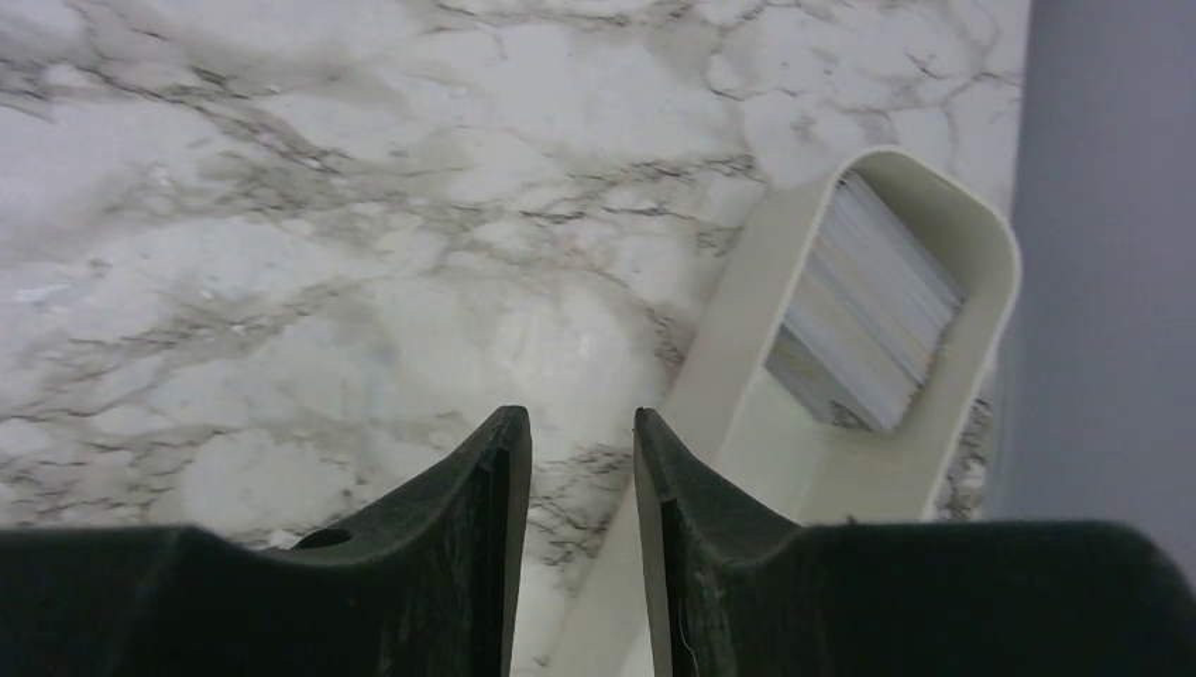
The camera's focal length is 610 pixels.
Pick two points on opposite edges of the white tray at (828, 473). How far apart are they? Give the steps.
Real size ≈ 12.2 cm
Edge pixels: (722, 278), (976, 394)
Size in pixels = √((976 - 722)² + (394 - 278)²) = 279 px
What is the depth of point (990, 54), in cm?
35.9
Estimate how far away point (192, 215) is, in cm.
25.6
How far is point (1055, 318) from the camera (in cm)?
35.9
